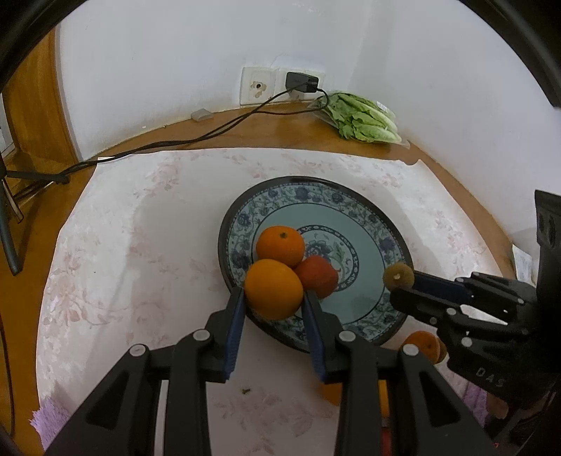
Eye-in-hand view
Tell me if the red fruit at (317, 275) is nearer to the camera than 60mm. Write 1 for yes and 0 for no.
0

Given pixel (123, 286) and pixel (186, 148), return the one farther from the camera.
Pixel (186, 148)

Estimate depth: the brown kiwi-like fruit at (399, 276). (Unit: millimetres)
133mm

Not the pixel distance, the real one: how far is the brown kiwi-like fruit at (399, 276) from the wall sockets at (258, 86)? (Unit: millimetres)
445mm

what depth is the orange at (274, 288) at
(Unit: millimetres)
108mm

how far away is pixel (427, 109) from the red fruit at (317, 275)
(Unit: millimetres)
631mm

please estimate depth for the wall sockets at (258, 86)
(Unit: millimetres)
374mm

